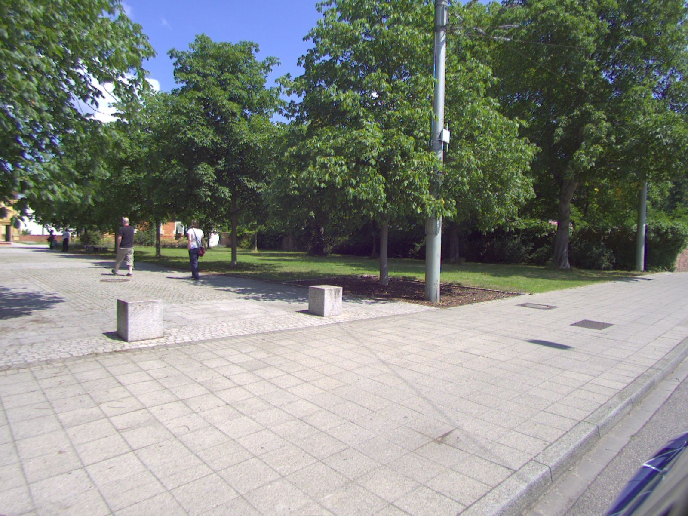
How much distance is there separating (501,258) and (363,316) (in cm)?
2237

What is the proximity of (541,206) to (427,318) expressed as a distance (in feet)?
99.7

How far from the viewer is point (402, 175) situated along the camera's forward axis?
30.6 feet

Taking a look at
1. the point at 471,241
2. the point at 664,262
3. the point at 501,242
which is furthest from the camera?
the point at 471,241

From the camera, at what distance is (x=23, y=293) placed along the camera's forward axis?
8.94 m

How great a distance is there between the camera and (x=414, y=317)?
26.3 ft

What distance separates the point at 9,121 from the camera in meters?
4.76

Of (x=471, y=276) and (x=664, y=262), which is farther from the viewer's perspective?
(x=664, y=262)

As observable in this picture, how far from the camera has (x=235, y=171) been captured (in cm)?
1734

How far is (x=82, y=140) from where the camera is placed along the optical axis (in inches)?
239

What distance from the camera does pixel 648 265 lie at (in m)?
22.9

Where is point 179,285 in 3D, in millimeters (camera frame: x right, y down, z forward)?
(-4361, 707, 11078)

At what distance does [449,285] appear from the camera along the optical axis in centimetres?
1389

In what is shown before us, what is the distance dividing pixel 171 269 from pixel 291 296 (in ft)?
28.5

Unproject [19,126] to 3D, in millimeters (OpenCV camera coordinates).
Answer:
(-4586, -1790, 5709)

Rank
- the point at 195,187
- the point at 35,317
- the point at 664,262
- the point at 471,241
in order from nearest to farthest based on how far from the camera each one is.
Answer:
1. the point at 35,317
2. the point at 195,187
3. the point at 664,262
4. the point at 471,241

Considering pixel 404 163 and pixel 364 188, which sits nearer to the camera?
pixel 364 188

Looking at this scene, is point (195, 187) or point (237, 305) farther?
point (195, 187)

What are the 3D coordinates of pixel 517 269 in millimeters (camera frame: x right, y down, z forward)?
(7900, 515, 20209)

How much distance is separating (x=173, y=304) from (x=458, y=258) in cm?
1970

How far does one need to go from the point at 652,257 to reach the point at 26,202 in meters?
26.8

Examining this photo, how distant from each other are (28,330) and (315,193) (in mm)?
7049

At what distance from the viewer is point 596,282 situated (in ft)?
50.2
